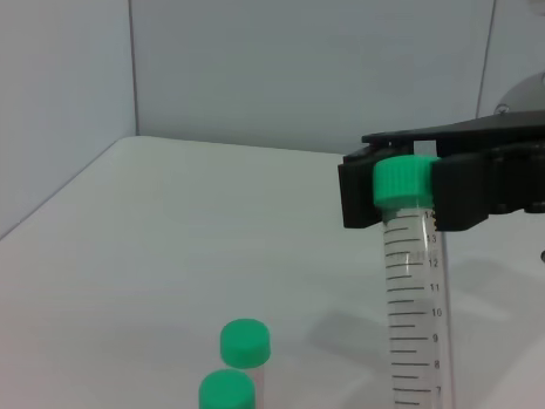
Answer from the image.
(1) Where along the depth axis is the spot at (x=475, y=76), counting from the camera? Report lengths in inches.
Solution: 30.2 inches
(2) Camera distance of the spot at (x=411, y=48)? Report lengths in inches.
Solution: 30.2 inches
(3) Between the spot at (x=67, y=349) and the spot at (x=411, y=48), how far is it? Report lengths in inches.
Solution: 19.1 inches
(4) Tell me which of the spot at (x=22, y=79) and the spot at (x=67, y=349) sits nearer to the lens.
Solution: the spot at (x=67, y=349)
(5) How far is the spot at (x=168, y=298) from where the picture was taken? Report lengths in inches.
Solution: 21.0 inches
(6) Range to the spot at (x=495, y=295)? Report lengths in inches.
Solution: 21.8 inches
(7) Depth estimate for the spot at (x=89, y=403), please. Report lengths in inches.
Solution: 16.9 inches
(8) What is the distance between the spot at (x=475, y=76) and the spot at (x=168, y=298), measured point to point? Report lengths in inches.
Solution: 16.9 inches
